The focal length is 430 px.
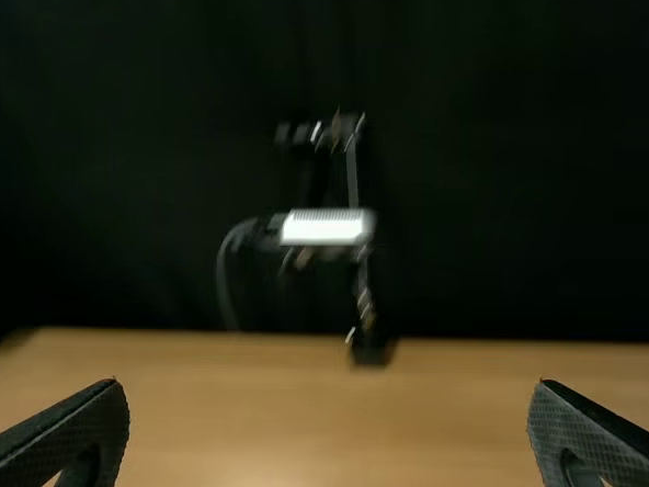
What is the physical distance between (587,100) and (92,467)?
0.56 meters

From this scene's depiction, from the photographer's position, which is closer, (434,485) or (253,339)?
(434,485)

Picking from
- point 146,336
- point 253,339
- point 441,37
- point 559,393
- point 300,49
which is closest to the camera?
point 559,393

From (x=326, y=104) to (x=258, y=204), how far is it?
18.8 centimetres

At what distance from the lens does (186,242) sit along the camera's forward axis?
736mm

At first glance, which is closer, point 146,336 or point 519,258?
point 519,258

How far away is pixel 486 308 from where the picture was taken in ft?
2.24

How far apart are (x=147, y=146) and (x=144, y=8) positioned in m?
0.19

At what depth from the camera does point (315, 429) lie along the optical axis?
20.59 inches

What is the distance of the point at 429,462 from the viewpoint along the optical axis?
0.47 metres

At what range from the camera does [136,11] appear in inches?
20.78

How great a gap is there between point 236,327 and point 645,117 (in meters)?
0.64

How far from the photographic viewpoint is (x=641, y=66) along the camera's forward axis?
0.44 meters

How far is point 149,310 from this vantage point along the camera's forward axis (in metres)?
0.85

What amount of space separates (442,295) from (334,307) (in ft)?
0.58

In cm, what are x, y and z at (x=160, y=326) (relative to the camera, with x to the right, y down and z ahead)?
(-33.0, 16.7, 85.6)

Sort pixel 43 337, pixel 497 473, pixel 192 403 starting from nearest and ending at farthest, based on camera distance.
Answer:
pixel 497 473, pixel 192 403, pixel 43 337

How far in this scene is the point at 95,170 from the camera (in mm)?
704

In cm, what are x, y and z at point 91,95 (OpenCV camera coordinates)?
(-34.0, -21.6, 61.5)

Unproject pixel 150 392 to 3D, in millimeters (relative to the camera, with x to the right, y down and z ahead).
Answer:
(-253, 217, 618)

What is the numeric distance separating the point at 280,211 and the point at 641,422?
515 mm

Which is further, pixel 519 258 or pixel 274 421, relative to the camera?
pixel 519 258

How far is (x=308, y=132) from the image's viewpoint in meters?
0.58
